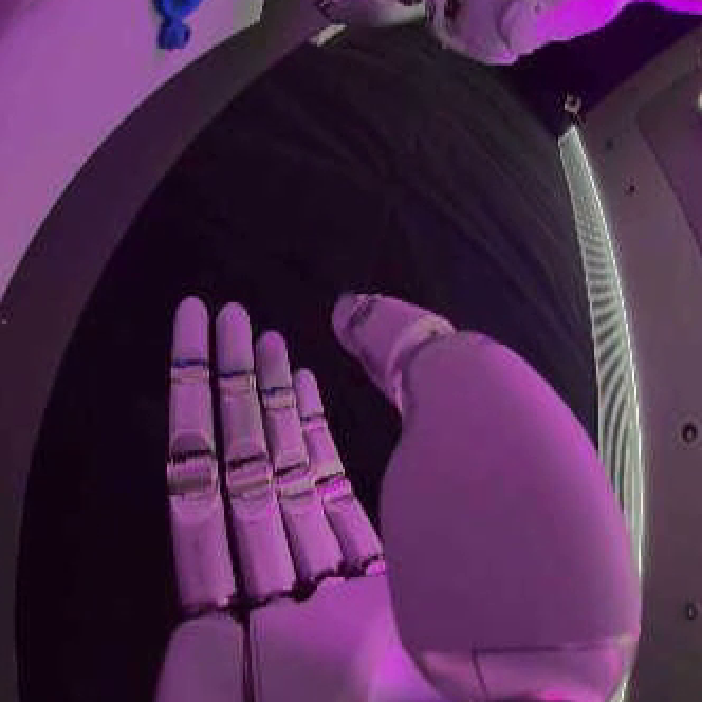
Quick one: depth of the spot at pixel (303, 197), in centimeters? Digits only. Answer: 76.8
Which sits further from the lens, the spot at pixel (525, 231) or the spot at pixel (339, 161)? Answer: spot at pixel (525, 231)
Please report the distance between the lens and the spot at pixel (316, 214). (Unit: centimeters) Digits only. Answer: 76.8
Which is closer: the spot at pixel (529, 309), the spot at pixel (595, 134)? Answer: spot at pixel (529, 309)
Depth estimate for the spot at pixel (516, 235), please. (Unit: centimeters) Digits only. Answer: 110.6
what's the real distance the spot at pixel (595, 134) to the spot at pixel (525, 231)
(Unit: centimeters) Digits only. Answer: 164.9
Tell me the distance between the spot at pixel (303, 197) and the spot at pixel (516, 235). (Unit: centimeters) Digits only. Answer: 92.2
